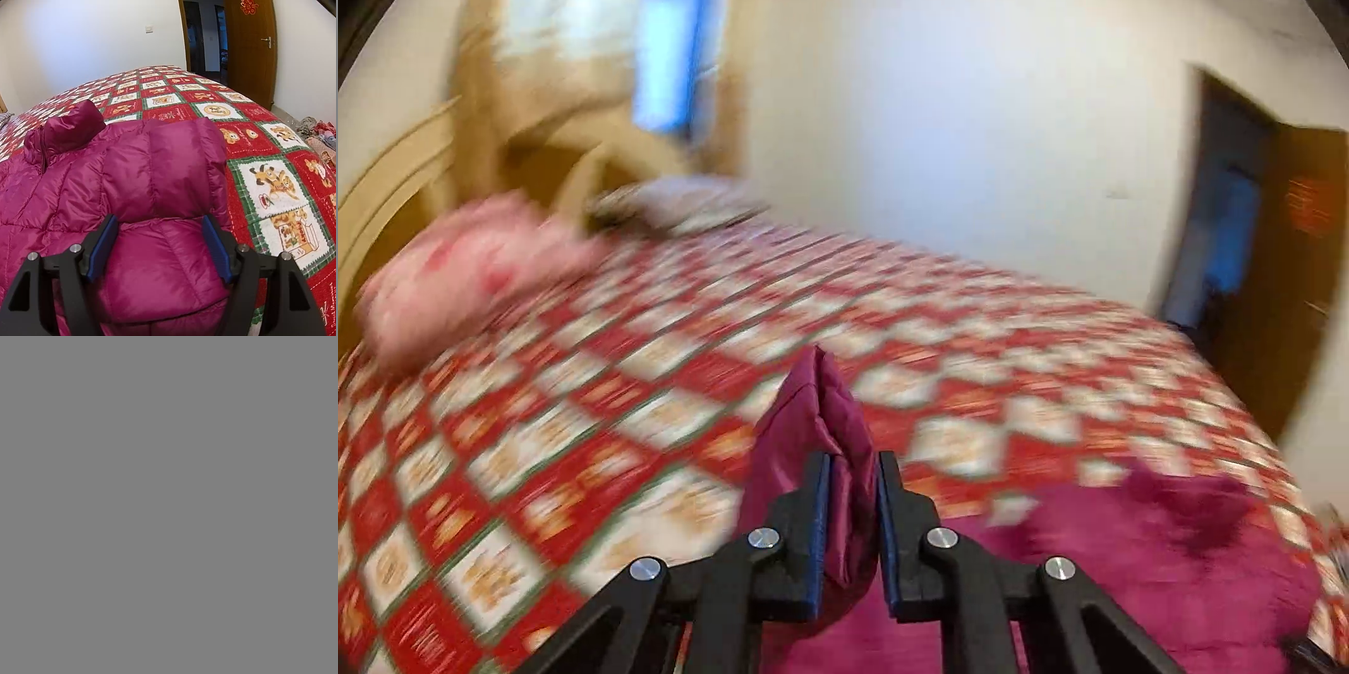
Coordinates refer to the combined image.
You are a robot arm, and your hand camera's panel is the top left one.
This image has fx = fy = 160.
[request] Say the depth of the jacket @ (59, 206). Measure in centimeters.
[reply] 11 centimeters
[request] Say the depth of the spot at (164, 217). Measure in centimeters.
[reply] 11 centimeters
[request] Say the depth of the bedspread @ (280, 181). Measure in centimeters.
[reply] 14 centimeters
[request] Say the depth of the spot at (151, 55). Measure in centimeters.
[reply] 151 centimeters
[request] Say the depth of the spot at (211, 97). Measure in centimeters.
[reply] 33 centimeters
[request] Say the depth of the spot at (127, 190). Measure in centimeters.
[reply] 11 centimeters
